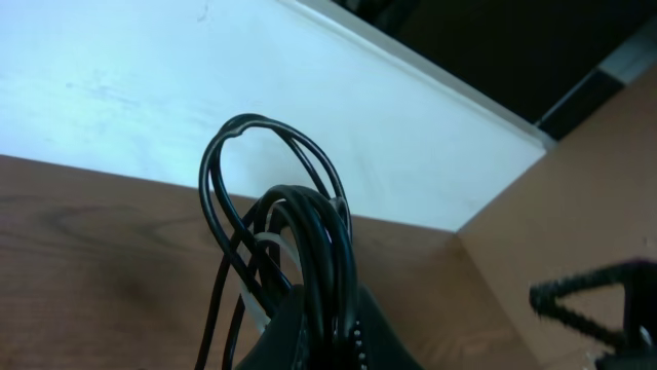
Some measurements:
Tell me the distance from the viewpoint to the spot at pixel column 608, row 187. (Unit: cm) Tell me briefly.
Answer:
76.3 cm, roughly.
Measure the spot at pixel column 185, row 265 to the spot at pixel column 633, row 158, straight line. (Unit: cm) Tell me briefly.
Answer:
Roughly 93.7 cm in a straight line.
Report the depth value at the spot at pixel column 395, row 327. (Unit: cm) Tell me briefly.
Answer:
Approximately 64.5 cm.
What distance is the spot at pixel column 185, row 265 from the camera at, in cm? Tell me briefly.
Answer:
About 49.7 cm from the camera.
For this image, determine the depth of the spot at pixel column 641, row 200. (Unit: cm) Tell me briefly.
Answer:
It's roughly 71.2 cm from the lens.
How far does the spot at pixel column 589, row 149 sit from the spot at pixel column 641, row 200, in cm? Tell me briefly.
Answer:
My estimate is 15.8 cm.
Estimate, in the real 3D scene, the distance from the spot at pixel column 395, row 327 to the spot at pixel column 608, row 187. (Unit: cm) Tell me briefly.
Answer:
That's roughly 59.4 cm.
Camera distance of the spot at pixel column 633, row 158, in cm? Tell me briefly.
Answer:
I'd say 73.2 cm.
